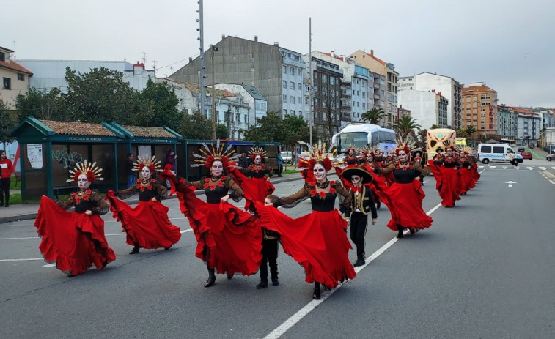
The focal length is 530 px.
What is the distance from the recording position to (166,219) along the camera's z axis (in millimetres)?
10141

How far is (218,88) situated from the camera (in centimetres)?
7344

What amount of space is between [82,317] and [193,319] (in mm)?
1287

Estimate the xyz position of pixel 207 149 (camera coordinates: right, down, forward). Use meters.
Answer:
(-1.07, -0.30, 8.06)

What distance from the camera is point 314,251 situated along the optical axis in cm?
637

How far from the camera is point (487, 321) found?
5.55 m

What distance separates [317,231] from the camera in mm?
6523

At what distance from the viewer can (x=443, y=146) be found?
132 ft

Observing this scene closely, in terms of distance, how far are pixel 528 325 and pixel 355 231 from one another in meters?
3.62

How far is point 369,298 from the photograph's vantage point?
649 cm

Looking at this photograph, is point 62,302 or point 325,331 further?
point 62,302

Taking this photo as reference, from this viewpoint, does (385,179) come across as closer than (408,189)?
No

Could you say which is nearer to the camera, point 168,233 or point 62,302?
point 62,302

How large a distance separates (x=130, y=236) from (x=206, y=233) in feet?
10.1

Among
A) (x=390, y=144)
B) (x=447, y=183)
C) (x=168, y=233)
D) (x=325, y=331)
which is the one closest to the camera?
(x=325, y=331)

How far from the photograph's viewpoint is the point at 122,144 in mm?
23703

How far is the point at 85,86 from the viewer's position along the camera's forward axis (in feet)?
97.2

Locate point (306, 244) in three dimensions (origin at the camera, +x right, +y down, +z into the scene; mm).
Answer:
(350, 914, 6434)

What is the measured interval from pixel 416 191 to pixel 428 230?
4.39ft

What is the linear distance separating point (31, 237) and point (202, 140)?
17.1 meters

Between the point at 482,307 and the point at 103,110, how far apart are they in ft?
89.9

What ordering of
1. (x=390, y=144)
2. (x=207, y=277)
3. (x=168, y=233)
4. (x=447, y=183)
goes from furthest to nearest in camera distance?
(x=390, y=144) → (x=447, y=183) → (x=168, y=233) → (x=207, y=277)

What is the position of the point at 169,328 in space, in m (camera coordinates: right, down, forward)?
(-1.11, 1.64, 5.43)
